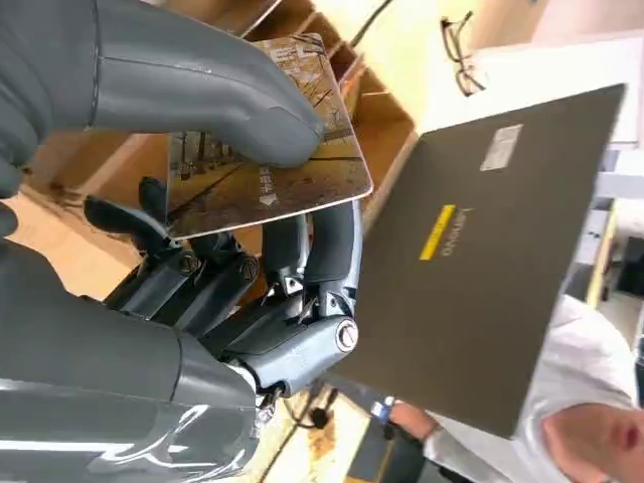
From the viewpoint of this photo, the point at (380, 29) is 50.2 centimeters away.
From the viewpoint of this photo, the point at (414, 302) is 42.6 centimeters away.
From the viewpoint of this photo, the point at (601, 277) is 263.8 centimeters away.
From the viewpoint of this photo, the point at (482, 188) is 45.7 centimeters away.
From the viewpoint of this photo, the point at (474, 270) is 40.1 centimeters away.
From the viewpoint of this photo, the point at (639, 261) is 272.1 centimeters away.
